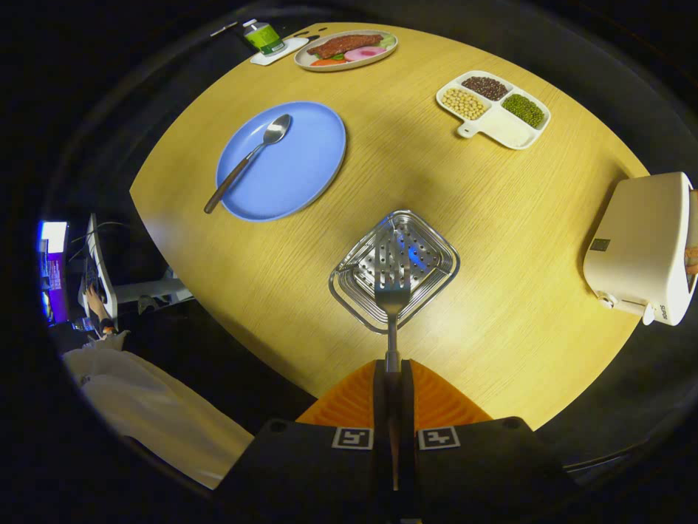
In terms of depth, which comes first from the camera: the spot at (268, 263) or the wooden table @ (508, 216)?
the wooden table @ (508, 216)
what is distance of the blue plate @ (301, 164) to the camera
about 11.9 inches
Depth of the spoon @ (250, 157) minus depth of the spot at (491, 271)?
about 1.8 inches
